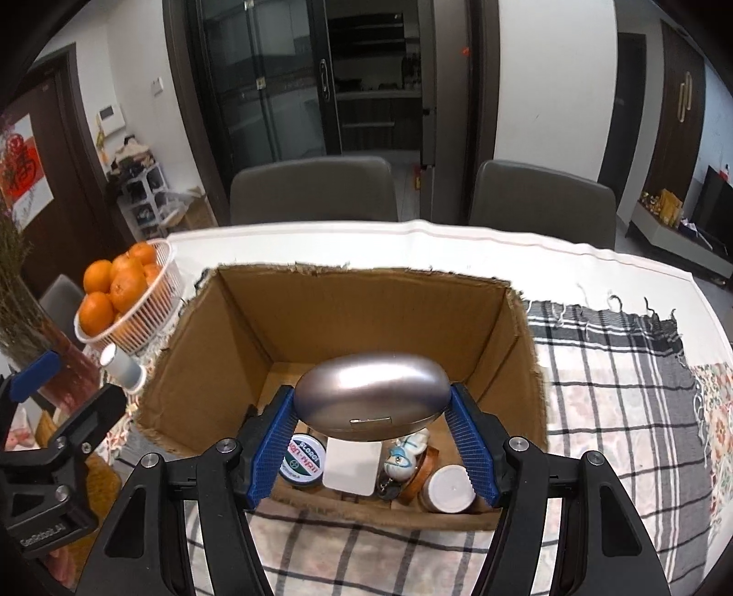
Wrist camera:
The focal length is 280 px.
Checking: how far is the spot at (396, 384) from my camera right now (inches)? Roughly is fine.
around 4 inches

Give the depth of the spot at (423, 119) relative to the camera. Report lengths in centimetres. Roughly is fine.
around 117 centimetres

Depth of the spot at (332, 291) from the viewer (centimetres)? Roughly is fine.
around 21 centimetres

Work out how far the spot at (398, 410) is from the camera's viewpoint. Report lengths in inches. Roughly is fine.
around 4 inches

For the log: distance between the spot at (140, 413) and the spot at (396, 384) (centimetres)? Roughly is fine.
around 16 centimetres

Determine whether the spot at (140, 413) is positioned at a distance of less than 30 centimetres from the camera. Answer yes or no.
yes

